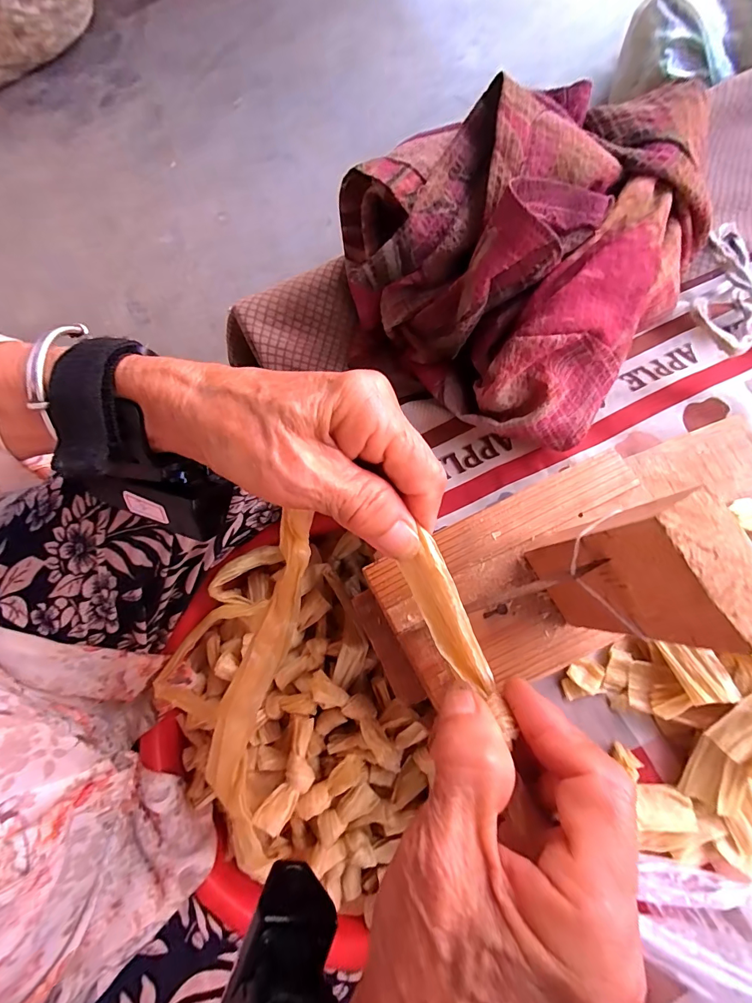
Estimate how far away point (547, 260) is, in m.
0.19
